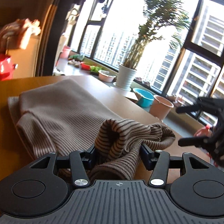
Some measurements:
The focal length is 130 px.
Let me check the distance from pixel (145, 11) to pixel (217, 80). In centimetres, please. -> 163.3 centimetres
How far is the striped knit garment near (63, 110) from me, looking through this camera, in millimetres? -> 217 millimetres
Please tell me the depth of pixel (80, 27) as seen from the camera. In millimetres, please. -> 3209 millimetres
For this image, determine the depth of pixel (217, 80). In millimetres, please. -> 1443 millimetres
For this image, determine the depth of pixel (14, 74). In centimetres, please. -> 64.7 centimetres
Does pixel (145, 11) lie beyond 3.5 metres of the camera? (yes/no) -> no
